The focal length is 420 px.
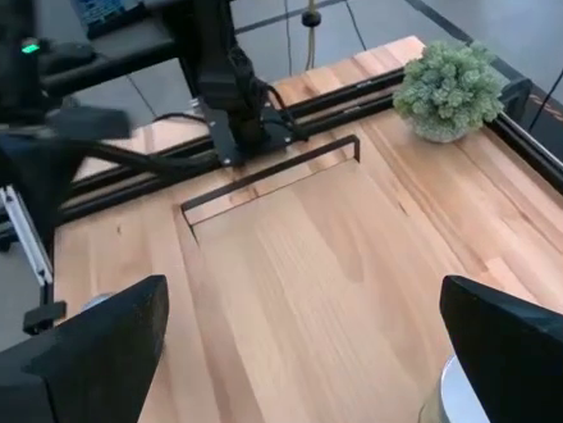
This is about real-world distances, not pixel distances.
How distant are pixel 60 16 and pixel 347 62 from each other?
2.470 feet

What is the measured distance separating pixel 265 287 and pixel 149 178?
39.4cm

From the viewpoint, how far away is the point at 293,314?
362mm

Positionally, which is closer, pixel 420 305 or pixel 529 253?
pixel 420 305

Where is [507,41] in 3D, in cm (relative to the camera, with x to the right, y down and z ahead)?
(122.8, -92.1, 228.4)

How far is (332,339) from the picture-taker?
1.130ft

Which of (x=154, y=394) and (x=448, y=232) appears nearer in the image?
(x=154, y=394)

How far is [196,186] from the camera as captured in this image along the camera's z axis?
68.7 cm

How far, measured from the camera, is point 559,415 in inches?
2.76

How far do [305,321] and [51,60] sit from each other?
2.665 feet

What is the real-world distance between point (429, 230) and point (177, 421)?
40.0 cm

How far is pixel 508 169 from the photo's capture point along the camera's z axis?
62.2 centimetres

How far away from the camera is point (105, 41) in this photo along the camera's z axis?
925mm

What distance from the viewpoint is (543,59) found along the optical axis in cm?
214.7

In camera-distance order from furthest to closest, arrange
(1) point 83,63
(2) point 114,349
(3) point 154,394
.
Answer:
(1) point 83,63 > (3) point 154,394 > (2) point 114,349

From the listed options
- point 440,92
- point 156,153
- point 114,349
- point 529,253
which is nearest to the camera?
point 114,349

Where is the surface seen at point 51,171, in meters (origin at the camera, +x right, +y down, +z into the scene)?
(-0.163, -0.029, 0.289)

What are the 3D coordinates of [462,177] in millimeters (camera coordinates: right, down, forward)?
(270, -50, 624)

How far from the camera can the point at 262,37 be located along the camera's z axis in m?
2.527

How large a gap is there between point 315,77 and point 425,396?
66.5 centimetres

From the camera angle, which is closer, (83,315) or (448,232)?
(83,315)

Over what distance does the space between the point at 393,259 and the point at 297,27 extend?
2.448 metres

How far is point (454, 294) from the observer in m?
0.101
